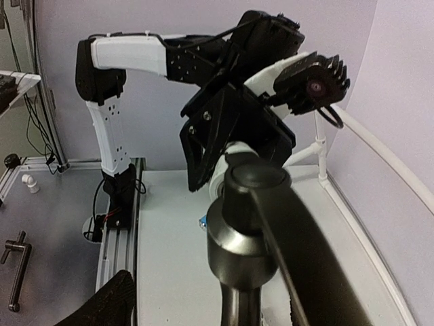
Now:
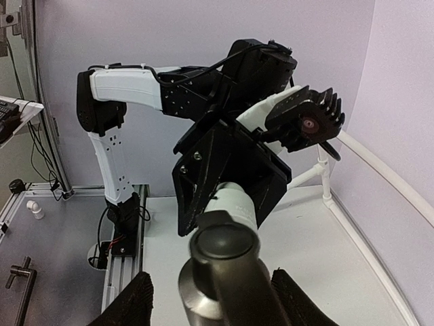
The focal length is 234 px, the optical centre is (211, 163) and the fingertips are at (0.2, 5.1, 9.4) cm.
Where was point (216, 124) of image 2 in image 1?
[225, 86]
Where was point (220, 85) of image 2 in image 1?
[228, 52]
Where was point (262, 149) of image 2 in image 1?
[268, 113]
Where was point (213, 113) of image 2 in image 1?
[222, 76]
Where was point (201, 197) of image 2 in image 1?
[212, 153]
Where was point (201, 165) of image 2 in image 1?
[211, 124]
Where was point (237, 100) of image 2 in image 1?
[243, 68]
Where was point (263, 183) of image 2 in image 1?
[269, 145]
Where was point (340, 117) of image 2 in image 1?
[345, 81]
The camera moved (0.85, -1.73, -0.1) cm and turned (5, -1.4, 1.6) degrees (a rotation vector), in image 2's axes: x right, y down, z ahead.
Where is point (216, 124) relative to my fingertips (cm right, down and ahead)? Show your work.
Same point in image 1: (225, 86)
Lens distortion: too large to triangulate
Depth ≈ 18.7 cm
Right of the camera = (x - centre x) × depth / focal length = (216 - 211) × 18.7 / 234 = 0.4 cm
Down from the camera = (y - centre y) × depth / focal length = (124 - 163) × 18.7 / 234 = -3.1 cm
Offset = (right, down, depth) - fingertips = (0.4, -3.1, 18.7) - (0.2, 5.1, 9.4) = (0.2, -8.2, 9.3) cm
Between the fingers? no
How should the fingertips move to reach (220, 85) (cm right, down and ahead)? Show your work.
Same point in image 1: (228, 52)
Lens distortion: too large to triangulate
Depth ≈ 25.1 cm
Right of the camera ≈ 0.9 cm
Down from the camera ≈ -8.7 cm
Offset = (right, down, depth) - fingertips = (0.9, -8.7, 25.1) - (0.2, 5.1, 9.4) = (0.7, -13.8, 15.7) cm
Between the fingers? no
